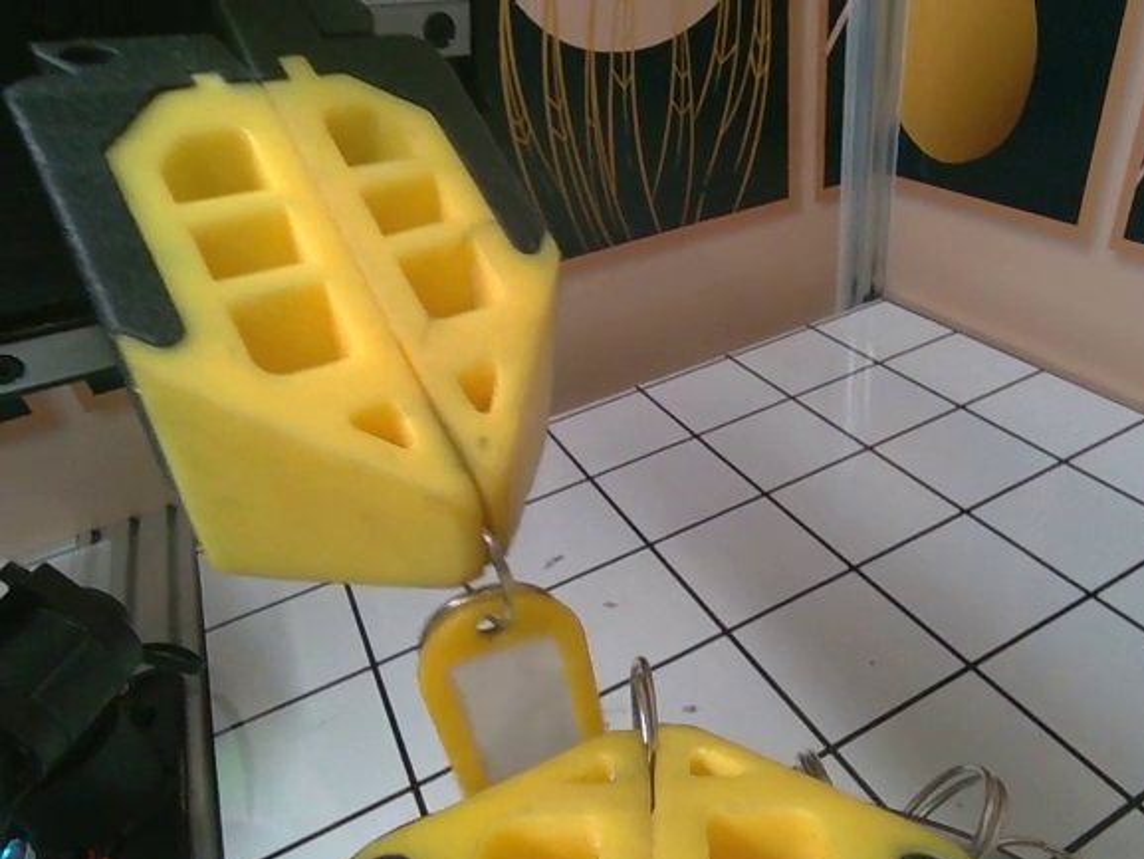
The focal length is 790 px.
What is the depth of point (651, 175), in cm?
73.2
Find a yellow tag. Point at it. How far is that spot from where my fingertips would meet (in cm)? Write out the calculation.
Where the fingertips would meet: at (651, 773), depth ≈ 9.3 cm
Yellow tag: at (504, 665), depth ≈ 10.6 cm
Ahead = object depth - fingertip depth = 10.6 - 9.3 = 1.3 cm
Right of the fingertips ≈ -2.0 cm
Down from the fingertips ≈ -1.0 cm
Straight-line distance = sqrt(ahead^2 + right^2 + down^2) = sqrt(1.3^2 + (-2.0)^2 + (-1.0)^2) = 2.6 cm
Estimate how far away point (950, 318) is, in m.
0.80
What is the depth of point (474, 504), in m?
0.08
